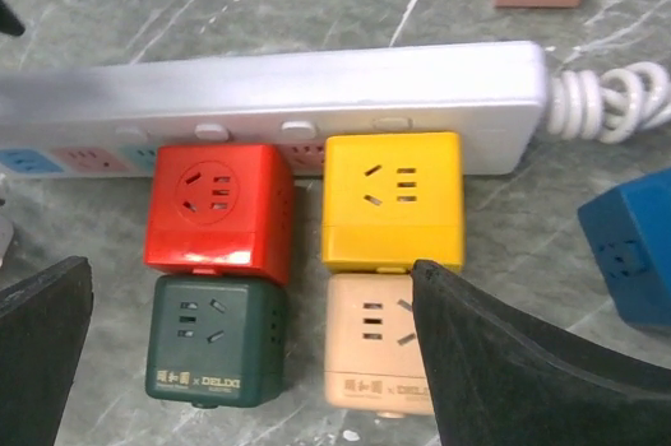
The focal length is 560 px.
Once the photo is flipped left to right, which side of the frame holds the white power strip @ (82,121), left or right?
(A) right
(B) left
(A)
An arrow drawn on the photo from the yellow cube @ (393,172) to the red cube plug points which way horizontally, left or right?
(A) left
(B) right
(A)
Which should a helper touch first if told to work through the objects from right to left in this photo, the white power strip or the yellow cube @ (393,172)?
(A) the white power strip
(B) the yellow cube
(B)
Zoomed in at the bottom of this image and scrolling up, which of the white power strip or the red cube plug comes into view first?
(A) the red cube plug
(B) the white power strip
(A)
